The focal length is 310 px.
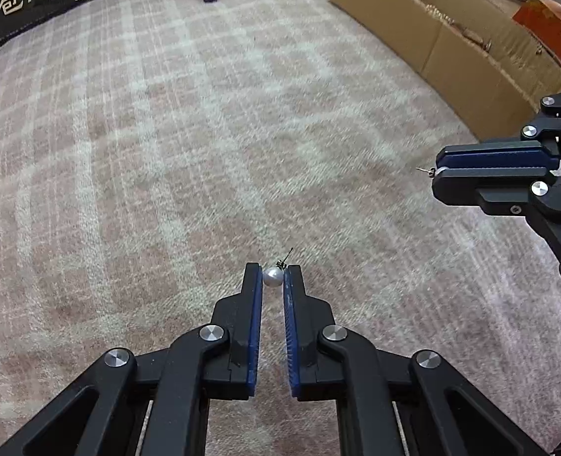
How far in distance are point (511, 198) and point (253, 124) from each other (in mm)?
152

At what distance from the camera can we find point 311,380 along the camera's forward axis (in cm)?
7.1

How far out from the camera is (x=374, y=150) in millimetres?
187

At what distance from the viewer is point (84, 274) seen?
14.0cm

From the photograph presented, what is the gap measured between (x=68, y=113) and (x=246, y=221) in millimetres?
160

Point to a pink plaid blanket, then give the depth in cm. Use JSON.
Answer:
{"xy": [150, 141], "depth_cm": 17.4}

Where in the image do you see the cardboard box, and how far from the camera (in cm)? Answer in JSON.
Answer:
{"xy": [432, 22], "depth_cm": 17.5}

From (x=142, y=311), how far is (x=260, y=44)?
216mm

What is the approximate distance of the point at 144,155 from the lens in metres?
0.170

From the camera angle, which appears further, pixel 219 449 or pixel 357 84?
pixel 357 84

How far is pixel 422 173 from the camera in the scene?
186mm

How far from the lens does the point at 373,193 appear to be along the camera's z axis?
176 mm

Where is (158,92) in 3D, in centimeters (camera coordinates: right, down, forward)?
(-8.7, -9.5, 19.0)

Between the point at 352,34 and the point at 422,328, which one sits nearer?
the point at 422,328

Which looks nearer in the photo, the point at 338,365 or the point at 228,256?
the point at 338,365

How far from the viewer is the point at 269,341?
14.2 centimetres

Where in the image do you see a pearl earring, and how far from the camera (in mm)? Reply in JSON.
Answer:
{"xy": [271, 276], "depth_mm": 149}

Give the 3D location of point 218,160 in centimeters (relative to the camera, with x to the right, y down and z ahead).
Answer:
(-3.6, -3.9, 17.4)

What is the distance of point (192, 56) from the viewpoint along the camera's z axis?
0.207m

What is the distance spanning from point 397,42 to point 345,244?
7.78 inches
